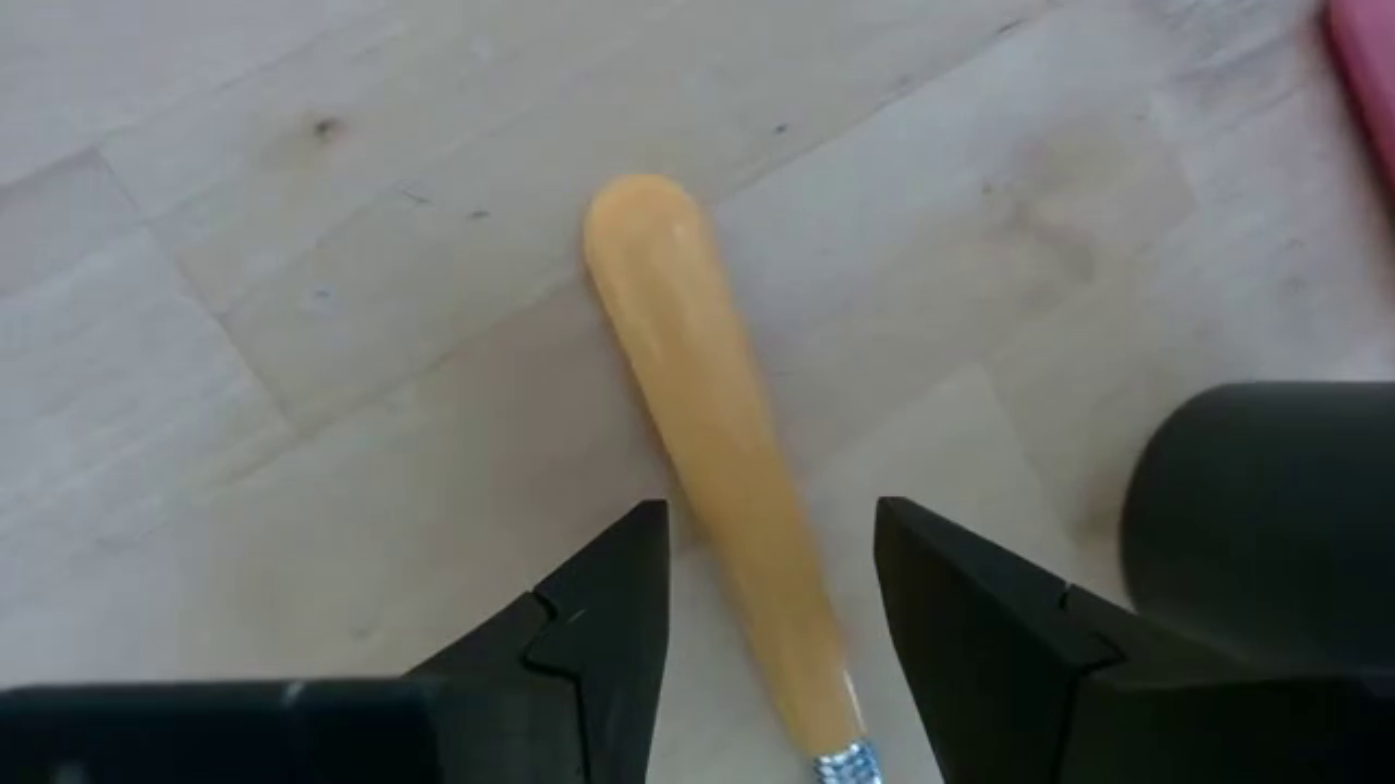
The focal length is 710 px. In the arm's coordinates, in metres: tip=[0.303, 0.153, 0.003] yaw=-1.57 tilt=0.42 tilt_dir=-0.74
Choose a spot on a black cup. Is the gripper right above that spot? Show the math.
Black cup: at (1265, 501)
Where the gripper would land: (760, 517)
Offset right in the image ≈ 0.081 m
Offset up in the image ≈ 0.002 m
Image right, in the arm's axes = (cos(yaw), sin(yaw)) = (cos(-1.57), sin(-1.57)) = (0.001, -1.000)
Image up, in the arm's axes = (-sin(yaw), cos(yaw)) = (1.000, 0.001)
Move = offset right * image right + offset up * image up = 0.081 * (0.001, -1.000) + 0.002 * (1.000, 0.001) = (0.002, -0.081) m
New position = tip + move = (0.303, 0.153) + (0.002, -0.081) = (0.305, 0.072) m
Distance to move = sqrt(0.002^2 + (-0.081)^2) = 0.081 m
Lined up (within 0.02 m)? 0.081 >= 0.02, so no
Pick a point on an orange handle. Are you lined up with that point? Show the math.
Orange handle: at (698, 371)
Where the gripper would land: (760, 517)
Offset right in the image ≈ -0.010 m
Offset up in the image ≈ 0.024 m
Image right, in the arm's axes = (cos(yaw), sin(yaw)) = (cos(-1.57), sin(-1.57)) = (0.001, -1.000)
Image up, in the arm's axes = (-sin(yaw), cos(yaw)) = (1.000, 0.001)
Move = offset right * image right + offset up * image up = -0.010 * (0.001, -1.000) + 0.024 * (1.000, 0.001) = (0.024, 0.010) m
New position = tip + move = (0.303, 0.153) + (0.024, 0.010) = (0.327, 0.163) m
Distance to move = sqrt(0.024^2 + 0.010^2) = 0.026 m
Lined up (within 0.02 m)? 0.026 >= 0.02, so no
